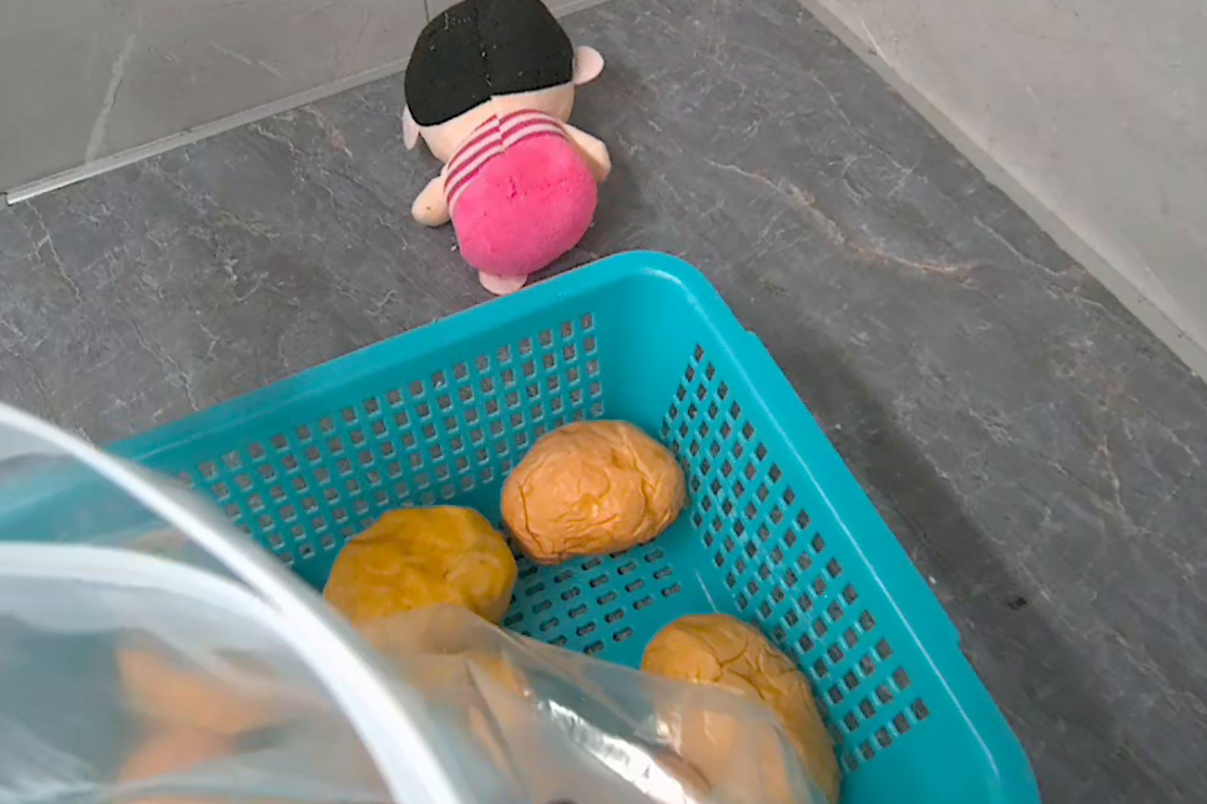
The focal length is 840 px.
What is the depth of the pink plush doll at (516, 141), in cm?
53.8
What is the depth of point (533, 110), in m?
0.515
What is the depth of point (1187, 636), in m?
0.385
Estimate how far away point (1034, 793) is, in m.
0.258
